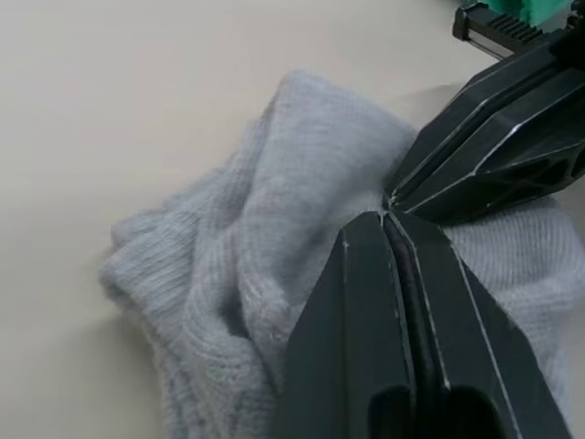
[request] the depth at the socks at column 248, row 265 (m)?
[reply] 0.085
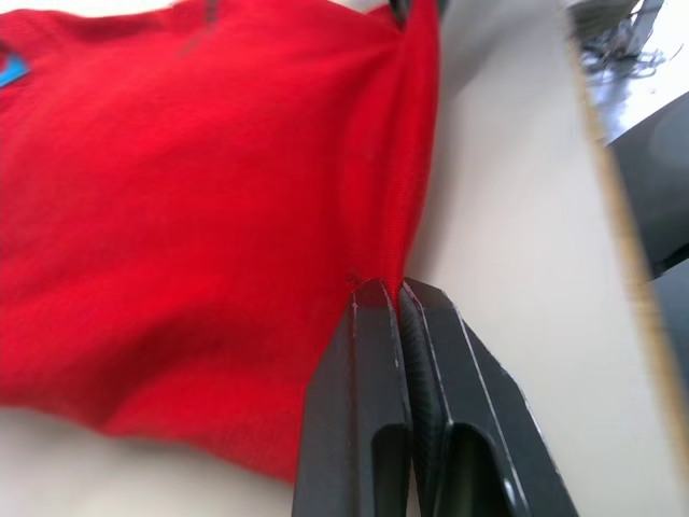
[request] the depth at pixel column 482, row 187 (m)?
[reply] 0.123
